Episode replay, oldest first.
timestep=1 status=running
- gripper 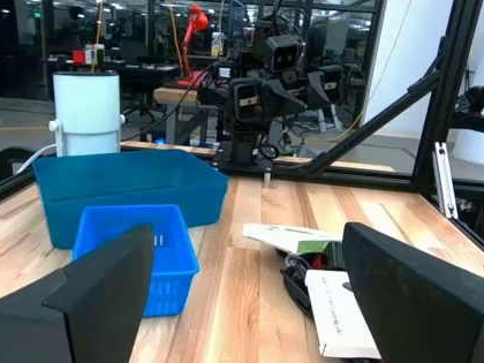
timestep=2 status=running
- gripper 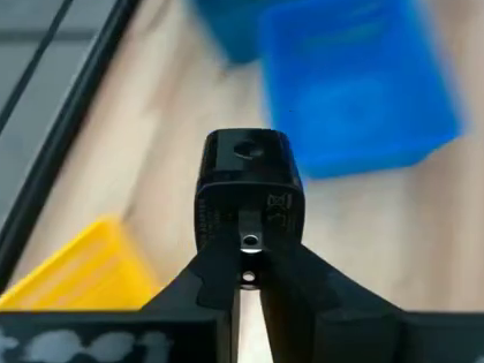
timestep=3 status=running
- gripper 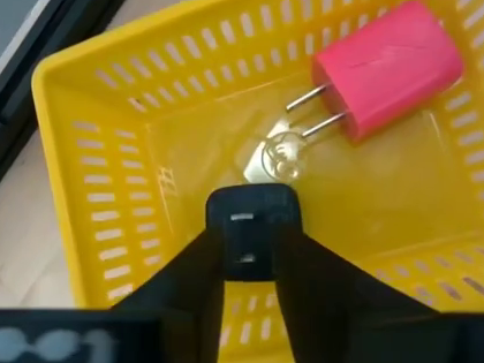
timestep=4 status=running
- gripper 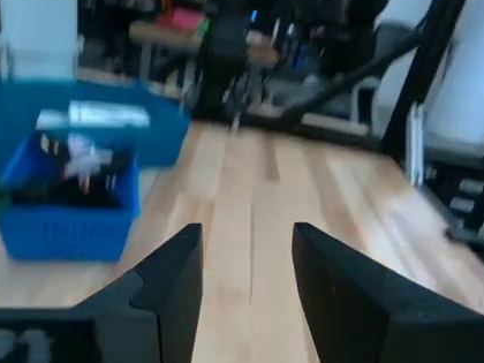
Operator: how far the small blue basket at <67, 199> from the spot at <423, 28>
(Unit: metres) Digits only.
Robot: 0.636
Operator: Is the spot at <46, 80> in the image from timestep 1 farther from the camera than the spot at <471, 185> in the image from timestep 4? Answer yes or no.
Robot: yes
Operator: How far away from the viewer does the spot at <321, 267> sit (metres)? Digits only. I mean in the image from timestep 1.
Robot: 0.416
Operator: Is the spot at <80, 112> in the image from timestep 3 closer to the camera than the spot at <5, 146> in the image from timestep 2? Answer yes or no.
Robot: yes
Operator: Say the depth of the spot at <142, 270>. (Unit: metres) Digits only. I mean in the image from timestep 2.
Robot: 0.259
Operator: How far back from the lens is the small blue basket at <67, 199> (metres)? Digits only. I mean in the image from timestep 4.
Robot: 0.300
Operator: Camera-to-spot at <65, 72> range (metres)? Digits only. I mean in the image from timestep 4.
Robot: 0.559
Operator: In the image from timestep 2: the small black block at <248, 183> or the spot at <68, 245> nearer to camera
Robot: small black block at <248, 183>
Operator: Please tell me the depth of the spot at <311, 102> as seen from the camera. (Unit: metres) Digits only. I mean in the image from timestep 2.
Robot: 0.334
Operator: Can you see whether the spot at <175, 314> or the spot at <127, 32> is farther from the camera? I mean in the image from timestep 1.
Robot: spot at <127, 32>
